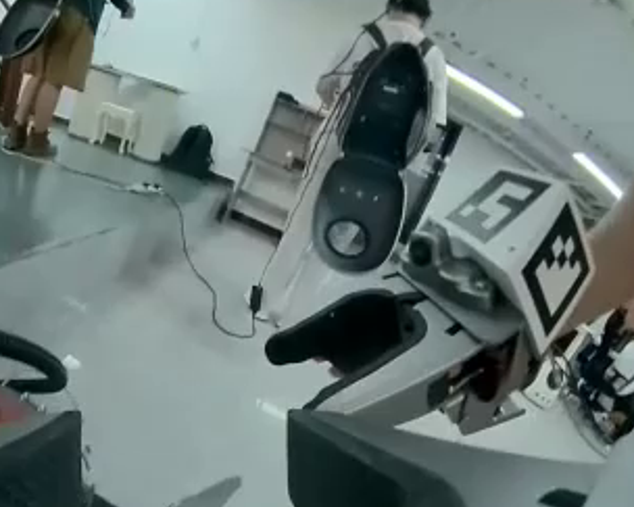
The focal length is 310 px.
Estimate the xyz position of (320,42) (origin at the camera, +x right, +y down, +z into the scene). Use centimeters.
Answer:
(16.5, -204.8, 291.4)

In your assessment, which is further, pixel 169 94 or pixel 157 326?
pixel 169 94

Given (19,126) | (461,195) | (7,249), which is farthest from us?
(461,195)

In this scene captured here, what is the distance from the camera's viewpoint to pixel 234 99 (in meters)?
2.926

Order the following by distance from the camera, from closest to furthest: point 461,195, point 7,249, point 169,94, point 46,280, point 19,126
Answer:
point 7,249 → point 46,280 → point 19,126 → point 169,94 → point 461,195

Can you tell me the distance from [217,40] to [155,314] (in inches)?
115.82

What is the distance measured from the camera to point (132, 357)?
2.773ft

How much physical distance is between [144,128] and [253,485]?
2.967m

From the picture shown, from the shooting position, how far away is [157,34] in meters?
2.658

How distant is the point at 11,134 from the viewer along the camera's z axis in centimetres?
118.9

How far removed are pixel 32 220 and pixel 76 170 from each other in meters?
0.901

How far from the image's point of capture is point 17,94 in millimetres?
1590

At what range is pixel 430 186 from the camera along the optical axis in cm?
603.4

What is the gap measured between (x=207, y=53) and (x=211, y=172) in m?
1.243

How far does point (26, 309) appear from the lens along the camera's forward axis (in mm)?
575

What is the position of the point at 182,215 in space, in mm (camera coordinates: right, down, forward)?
(-765, -230, 1716)

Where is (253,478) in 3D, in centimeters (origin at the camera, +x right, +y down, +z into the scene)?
(-12.2, 59.1, 71.8)

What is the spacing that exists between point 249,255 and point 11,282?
6.196ft

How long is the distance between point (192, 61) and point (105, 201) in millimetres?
2413

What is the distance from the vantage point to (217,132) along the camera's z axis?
2.985 meters

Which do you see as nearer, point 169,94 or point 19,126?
point 19,126

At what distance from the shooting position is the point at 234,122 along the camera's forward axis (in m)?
2.979

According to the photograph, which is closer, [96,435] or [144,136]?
[96,435]
